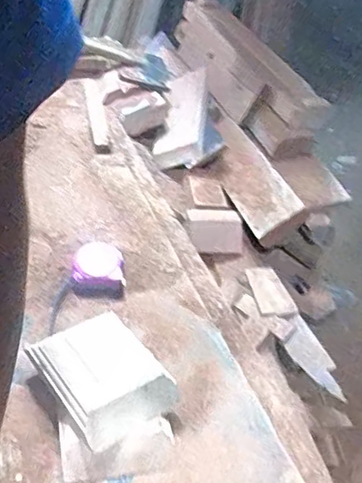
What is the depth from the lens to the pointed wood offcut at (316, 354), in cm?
89.6
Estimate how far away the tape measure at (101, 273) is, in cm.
70.6
